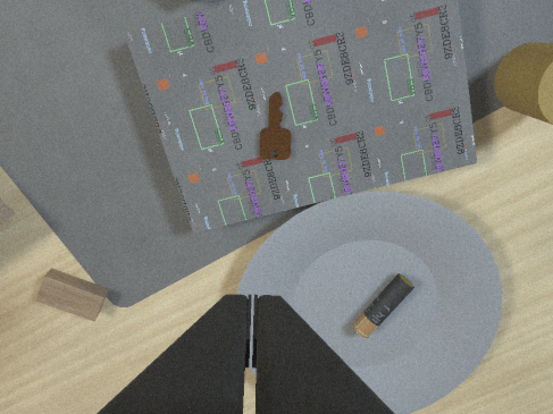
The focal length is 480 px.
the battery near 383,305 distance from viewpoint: 32.9 centimeters
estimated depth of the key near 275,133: 27.5 centimeters
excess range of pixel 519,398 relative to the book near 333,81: 11.6 centimeters
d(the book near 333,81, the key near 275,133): 4.4 centimeters
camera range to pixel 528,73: 25.6 centimeters
